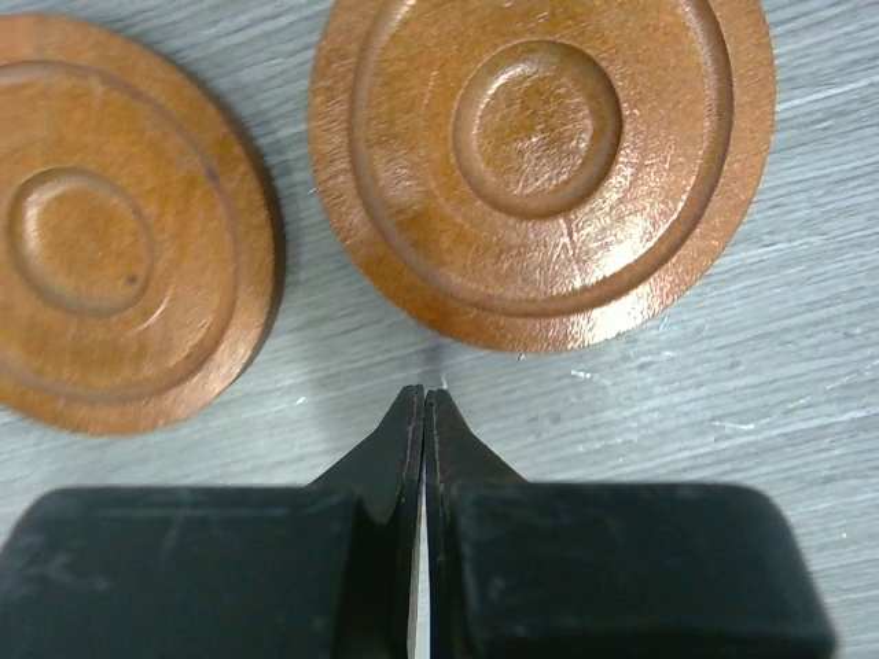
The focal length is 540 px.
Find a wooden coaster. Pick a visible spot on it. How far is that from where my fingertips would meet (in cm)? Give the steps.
Where the fingertips would meet: at (424, 400), depth ≈ 14.9 cm
Wooden coaster: at (539, 168), depth ≈ 13.4 cm
Forward = object depth - fingertip depth = 13.4 - 14.9 = -1.5 cm
Right of the fingertips ≈ 2.9 cm
Down from the fingertips ≈ -6.0 cm
Straight-line distance = √(forward² + right² + down²) = √((-1.5)² + 2.9² + (-6.0)²) = 6.8 cm
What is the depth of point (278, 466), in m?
0.168
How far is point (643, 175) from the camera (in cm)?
13.0
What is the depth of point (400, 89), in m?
0.126
